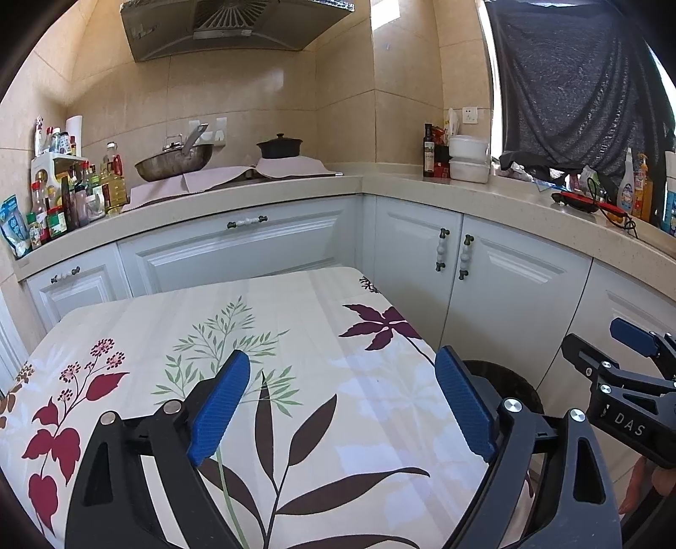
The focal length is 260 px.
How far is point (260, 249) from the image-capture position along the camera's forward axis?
29.61 inches

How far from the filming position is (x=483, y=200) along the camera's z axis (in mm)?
492

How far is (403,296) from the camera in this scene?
0.856 m

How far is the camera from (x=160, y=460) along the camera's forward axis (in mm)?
45

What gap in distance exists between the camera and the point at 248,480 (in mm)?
161

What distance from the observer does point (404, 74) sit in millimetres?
825

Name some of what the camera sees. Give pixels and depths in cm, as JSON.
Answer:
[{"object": "desk", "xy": [296, 338], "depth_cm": 34.6}]

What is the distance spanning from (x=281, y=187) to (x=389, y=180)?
323mm

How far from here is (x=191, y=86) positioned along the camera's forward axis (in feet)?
2.610

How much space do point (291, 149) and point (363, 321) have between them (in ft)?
2.754

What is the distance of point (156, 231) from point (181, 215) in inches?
3.30

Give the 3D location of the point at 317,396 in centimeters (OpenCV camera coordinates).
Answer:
(-2.5, 11.8, 25.5)

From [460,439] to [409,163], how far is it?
1076 millimetres

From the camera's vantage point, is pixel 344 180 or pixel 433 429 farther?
pixel 344 180

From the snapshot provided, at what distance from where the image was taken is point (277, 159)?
0.863 meters

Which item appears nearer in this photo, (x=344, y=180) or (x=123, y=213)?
(x=123, y=213)

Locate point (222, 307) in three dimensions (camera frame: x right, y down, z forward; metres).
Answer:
(-0.208, 0.041, 0.418)

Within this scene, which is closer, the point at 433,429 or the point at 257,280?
the point at 433,429
